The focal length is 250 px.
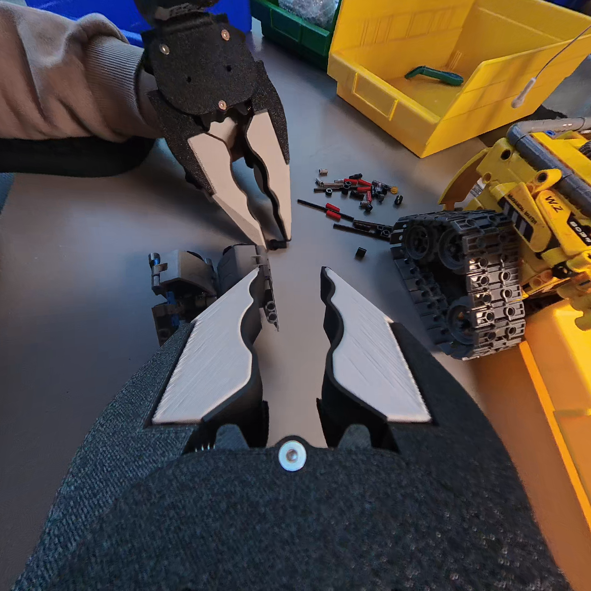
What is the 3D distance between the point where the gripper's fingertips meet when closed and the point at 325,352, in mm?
76

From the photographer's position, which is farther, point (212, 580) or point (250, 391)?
point (250, 391)

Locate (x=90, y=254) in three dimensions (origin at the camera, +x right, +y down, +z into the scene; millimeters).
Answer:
(-183, -37, 221)

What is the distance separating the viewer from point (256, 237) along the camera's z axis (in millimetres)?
222

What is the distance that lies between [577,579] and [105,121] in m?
0.487

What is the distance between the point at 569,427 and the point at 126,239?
1.173 ft

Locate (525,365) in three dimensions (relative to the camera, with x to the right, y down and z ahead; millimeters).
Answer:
(184, 56, 199)

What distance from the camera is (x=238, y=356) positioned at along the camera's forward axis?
79 millimetres

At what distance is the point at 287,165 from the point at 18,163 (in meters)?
0.285

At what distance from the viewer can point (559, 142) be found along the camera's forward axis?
14.3cm

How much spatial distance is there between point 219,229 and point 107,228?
10.5 cm

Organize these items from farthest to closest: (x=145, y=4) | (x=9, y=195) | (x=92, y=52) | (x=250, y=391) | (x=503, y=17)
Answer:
(x=503, y=17) → (x=9, y=195) → (x=92, y=52) → (x=145, y=4) → (x=250, y=391)

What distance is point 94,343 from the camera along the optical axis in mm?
184

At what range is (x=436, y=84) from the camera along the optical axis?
0.427 metres

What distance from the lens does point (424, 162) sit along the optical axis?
0.323 m

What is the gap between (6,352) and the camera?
0.177 m

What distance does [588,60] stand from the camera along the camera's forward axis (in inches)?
92.65

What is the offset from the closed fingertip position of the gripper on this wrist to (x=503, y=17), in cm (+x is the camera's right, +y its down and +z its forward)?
(32.3, -41.6, 23.1)

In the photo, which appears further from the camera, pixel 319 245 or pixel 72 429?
pixel 319 245

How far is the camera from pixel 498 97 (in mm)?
297

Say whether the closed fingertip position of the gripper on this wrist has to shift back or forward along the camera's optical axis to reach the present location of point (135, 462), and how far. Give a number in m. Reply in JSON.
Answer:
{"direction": "back", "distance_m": 0.099}

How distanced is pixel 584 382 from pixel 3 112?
0.492 meters

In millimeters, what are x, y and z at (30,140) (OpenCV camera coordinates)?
(-273, -159, 255)

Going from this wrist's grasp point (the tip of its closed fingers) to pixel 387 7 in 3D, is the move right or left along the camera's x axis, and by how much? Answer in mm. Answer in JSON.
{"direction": "right", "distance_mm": 127}

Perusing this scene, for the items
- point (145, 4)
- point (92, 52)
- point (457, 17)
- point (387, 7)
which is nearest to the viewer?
point (145, 4)

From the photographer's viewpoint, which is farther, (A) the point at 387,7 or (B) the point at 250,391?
(A) the point at 387,7

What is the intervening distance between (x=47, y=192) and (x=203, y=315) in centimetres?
28.9
